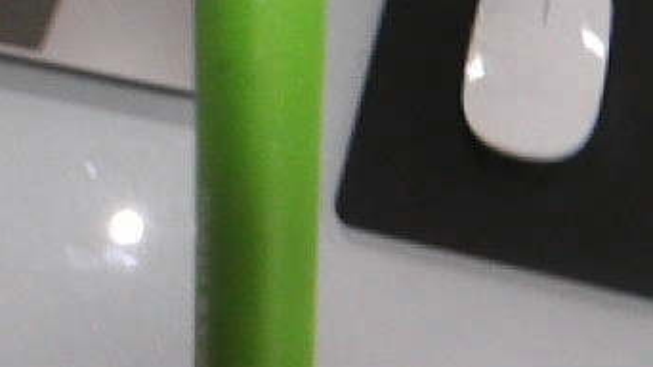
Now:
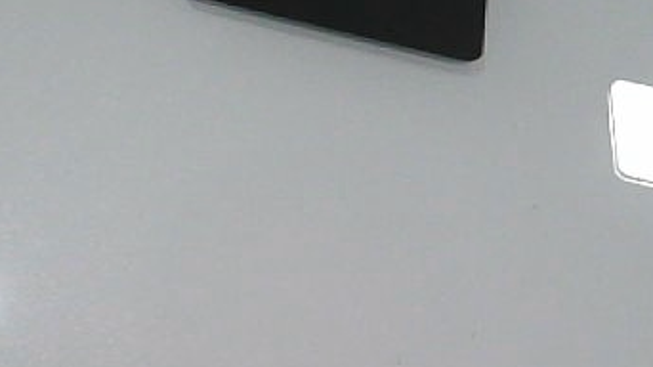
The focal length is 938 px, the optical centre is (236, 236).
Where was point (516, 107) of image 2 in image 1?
out of view
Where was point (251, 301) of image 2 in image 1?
out of view
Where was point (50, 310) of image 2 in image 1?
out of view
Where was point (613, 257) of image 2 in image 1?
out of view
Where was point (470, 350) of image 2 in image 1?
out of view
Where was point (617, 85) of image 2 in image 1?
out of view
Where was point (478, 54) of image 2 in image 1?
out of view
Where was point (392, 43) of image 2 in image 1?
[609, 284]
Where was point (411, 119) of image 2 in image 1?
out of view
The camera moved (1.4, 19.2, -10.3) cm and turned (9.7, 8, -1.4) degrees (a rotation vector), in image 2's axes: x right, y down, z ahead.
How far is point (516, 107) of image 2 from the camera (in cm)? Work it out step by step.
Same point in image 1: out of view, so can't triangulate
Estimated depth ≈ 48.3 cm
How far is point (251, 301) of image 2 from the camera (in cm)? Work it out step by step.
Same point in image 1: out of view, so can't triangulate
Estimated depth ≈ 39.0 cm
